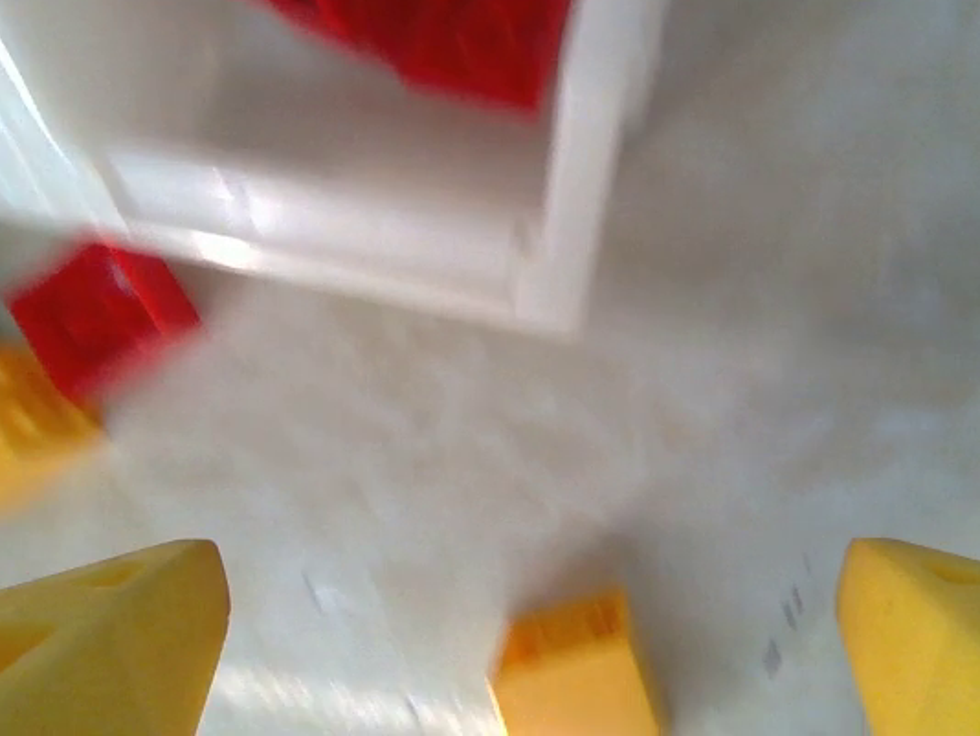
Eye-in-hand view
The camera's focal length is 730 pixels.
Operator: For the fingers to point straight at the lone yellow-orange brick, how much horizontal and vertical travel is needed? (in inches)
Robot: Right: 0.4in, down: 2.5in
Operator: Depth reading at the lone yellow-orange brick? (in inches)
Robot: Approximately 5.9in
